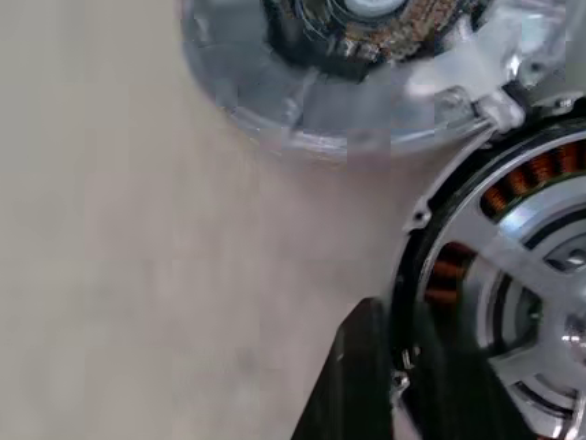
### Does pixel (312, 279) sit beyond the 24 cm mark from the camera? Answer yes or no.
no

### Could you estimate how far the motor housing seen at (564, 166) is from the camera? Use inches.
Roughly 3.6 in from the viewpoint.

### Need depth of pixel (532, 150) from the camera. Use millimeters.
Depth: 91 mm.

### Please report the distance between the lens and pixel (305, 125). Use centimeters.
Roughly 11.2 cm from the viewpoint.

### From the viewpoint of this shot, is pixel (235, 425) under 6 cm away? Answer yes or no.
no

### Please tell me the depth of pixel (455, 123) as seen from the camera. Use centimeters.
Around 10.0 cm.

